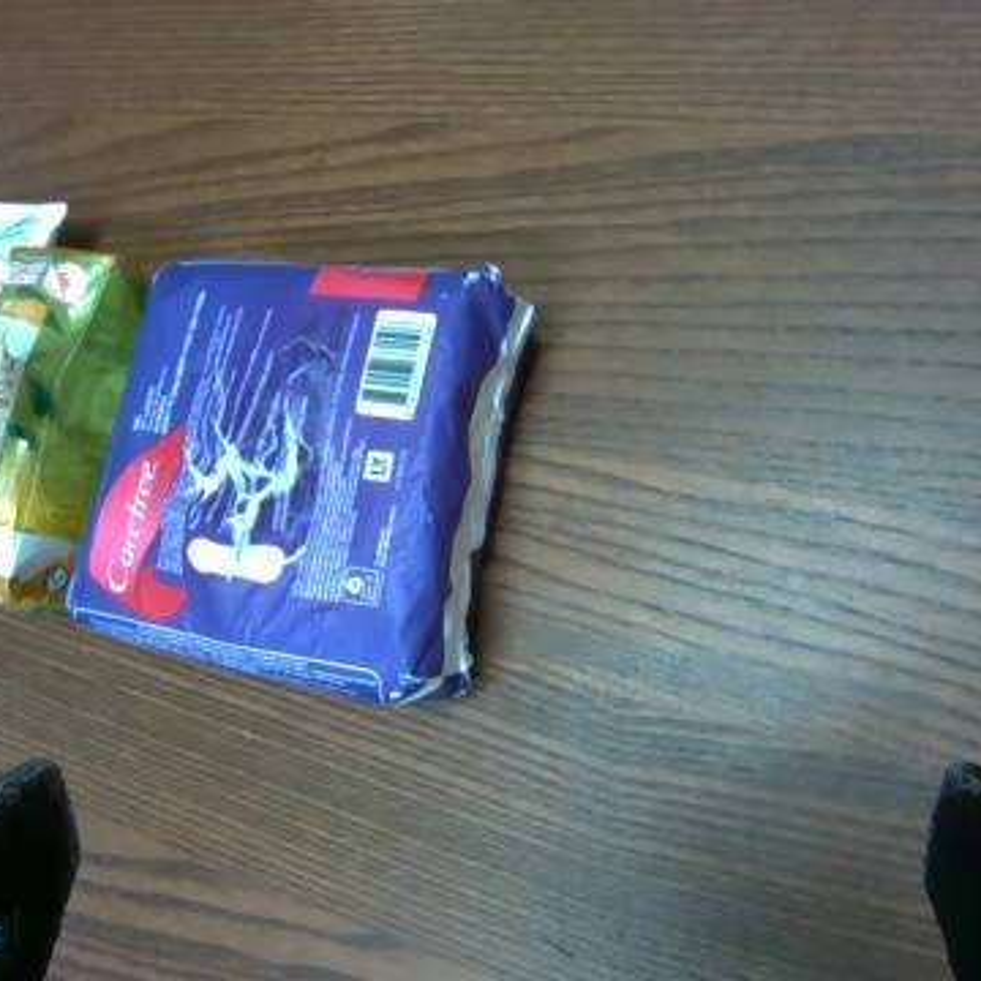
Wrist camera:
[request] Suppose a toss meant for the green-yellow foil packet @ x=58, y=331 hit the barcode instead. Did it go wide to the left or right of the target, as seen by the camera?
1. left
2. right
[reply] 2. right
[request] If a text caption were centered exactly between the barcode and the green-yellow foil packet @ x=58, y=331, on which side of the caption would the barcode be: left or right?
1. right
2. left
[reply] 1. right
